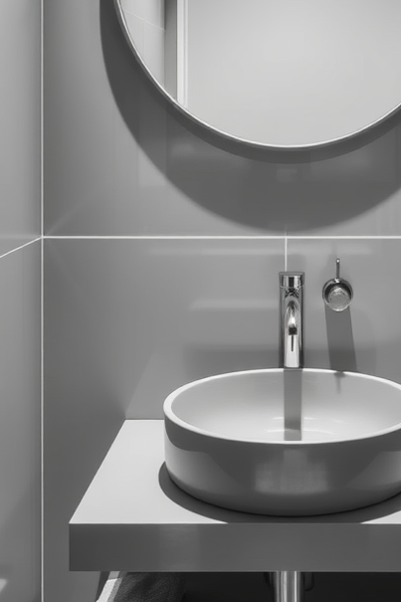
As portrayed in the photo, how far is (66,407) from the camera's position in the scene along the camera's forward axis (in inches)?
80.7

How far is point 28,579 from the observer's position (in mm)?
1986

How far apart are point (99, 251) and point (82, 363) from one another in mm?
225

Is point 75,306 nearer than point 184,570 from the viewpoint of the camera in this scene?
No

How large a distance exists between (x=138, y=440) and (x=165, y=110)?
63 centimetres

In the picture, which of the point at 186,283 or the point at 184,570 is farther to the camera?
the point at 186,283

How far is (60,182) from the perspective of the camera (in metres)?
1.99

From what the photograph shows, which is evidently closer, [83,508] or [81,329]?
[83,508]

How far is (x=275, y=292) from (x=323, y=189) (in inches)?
8.8

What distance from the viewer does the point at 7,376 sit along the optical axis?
180 cm

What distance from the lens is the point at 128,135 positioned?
1.96m

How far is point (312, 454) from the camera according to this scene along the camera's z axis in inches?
58.9

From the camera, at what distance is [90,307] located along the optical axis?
6.61 feet

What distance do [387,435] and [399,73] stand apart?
28.8 inches

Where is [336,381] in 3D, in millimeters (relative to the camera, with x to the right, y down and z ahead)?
(256, 148, 1890)

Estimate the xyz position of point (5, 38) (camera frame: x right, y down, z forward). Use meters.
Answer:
(-0.34, -0.45, 1.70)

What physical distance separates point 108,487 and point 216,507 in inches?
8.1

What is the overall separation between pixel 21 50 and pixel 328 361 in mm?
832

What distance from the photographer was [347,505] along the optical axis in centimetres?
155

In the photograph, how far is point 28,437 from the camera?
1954 millimetres

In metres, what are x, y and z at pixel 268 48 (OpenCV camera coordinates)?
(0.13, -0.49, 1.88)
